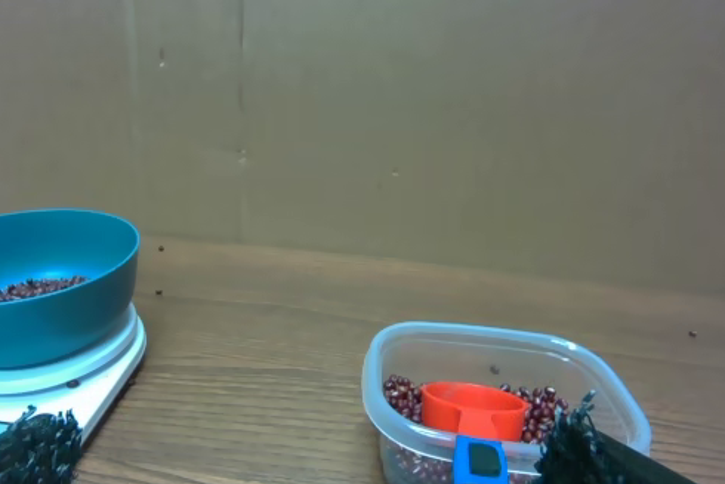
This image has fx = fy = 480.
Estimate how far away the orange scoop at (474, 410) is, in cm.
27.2
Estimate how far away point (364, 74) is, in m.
0.539
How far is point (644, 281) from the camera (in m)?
0.585
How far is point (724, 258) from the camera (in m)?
0.560
